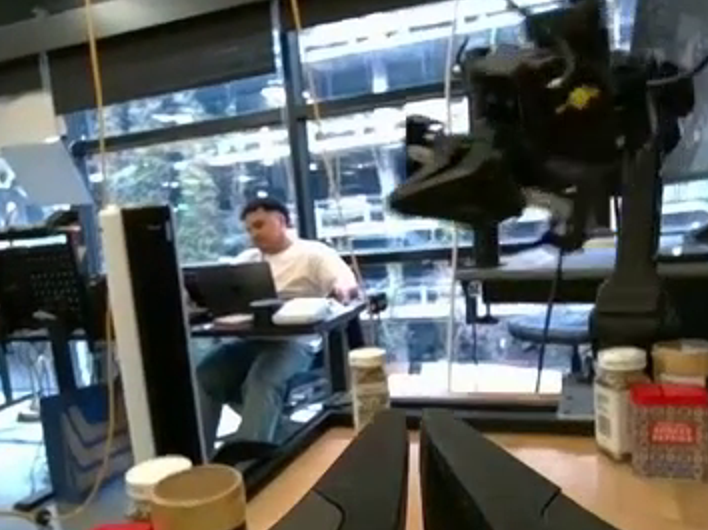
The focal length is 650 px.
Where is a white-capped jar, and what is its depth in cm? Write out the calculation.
Position in the image: (621, 361)
Endpoints: (622, 347), (622, 459)
Span in pixels = 459 - 347 = 112 px
Real span ≈ 11.2 cm
Distance = focal length · real span / span in pixels = 650 · 11.2 / 112 = 65.0 cm
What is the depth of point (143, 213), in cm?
140.9
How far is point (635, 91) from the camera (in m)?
0.51
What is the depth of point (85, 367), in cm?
301.2
